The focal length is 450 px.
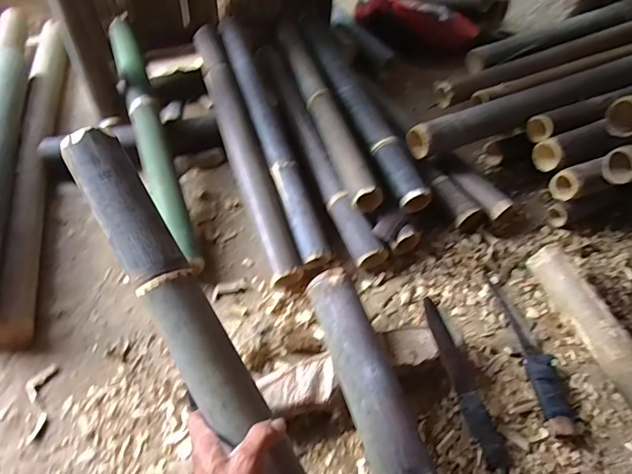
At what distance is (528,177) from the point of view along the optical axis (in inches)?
39.24

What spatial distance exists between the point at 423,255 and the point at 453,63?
0.701 meters

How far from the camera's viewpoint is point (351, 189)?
844mm

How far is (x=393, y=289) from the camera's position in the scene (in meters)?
0.814

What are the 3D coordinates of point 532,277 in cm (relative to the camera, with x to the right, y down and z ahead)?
(39.6, 7.5, 83.7)

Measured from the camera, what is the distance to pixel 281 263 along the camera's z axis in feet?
2.532

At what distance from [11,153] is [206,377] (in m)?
0.689

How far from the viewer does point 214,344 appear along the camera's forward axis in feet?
1.500

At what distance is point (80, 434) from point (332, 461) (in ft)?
1.216

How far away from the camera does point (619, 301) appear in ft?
2.680

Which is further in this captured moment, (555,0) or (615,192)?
(555,0)

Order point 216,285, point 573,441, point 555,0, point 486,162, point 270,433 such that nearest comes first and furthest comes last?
point 270,433
point 573,441
point 216,285
point 486,162
point 555,0

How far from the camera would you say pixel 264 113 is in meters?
0.943

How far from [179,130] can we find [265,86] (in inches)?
9.22

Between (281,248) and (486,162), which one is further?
(486,162)

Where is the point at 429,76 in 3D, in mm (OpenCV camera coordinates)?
(310, -441, 1269)

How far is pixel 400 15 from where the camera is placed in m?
1.252

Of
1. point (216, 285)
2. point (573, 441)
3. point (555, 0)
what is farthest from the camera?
point (555, 0)

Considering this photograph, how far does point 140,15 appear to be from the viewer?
3.568 ft

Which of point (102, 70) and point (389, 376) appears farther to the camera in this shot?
point (102, 70)

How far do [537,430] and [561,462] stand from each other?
0.162 ft

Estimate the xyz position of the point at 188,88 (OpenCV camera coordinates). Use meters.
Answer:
(-0.329, -0.378, 1.145)

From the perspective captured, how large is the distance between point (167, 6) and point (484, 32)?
0.854 meters
